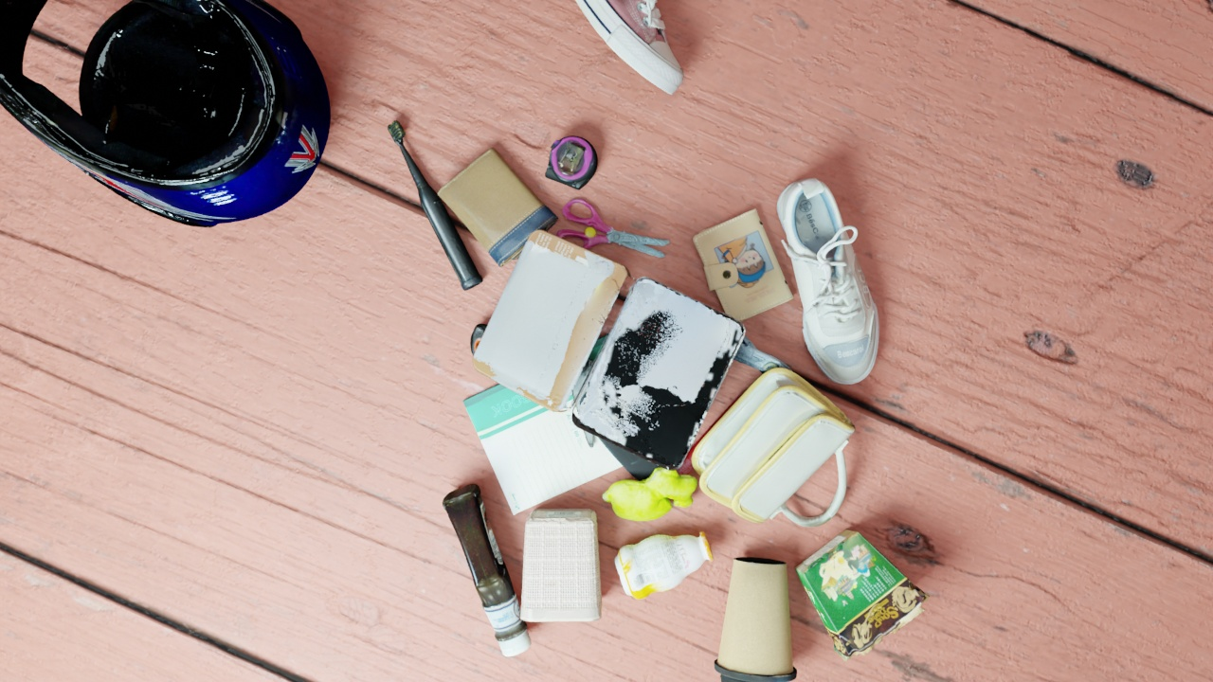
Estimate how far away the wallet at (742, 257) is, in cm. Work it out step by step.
Edges: (721, 223), (760, 313)
True span ~ 11.5 cm
Apparent span = sqrt((760 - 721)**2 + (313 - 223)**2) = 98 px
Focal length ~ 870 px
Distance = focal length * true span / apparent span = 870 * 11.5 / 98 = 102.1 cm
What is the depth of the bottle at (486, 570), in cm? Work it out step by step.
Edges: (458, 488), (522, 652)
True span ~ 20.2 cm
Apparent span = sqrt((522 - 458)**2 + (652 - 488)**2) = 176 px
Distance = focal length * true span / apparent span = 870 * 20.2 / 176 = 99.9 cm
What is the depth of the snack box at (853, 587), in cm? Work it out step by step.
Edges: (827, 542), (891, 633)
True span ~ 12.5 cm
Apparent span = sqrt((891 - 827)**2 + (633 - 542)**2) = 111 px
Distance = focal length * true span / apparent span = 870 * 12.5 / 111 = 98.0 cm
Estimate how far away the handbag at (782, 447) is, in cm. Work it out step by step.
Edges: (830, 401), (736, 514)
True span ~ 16.6 cm
Apparent span = sqrt((830 - 736)**2 + (514 - 401)**2) = 147 px
Distance = focal length * true span / apparent span = 870 * 16.6 / 147 = 98.2 cm
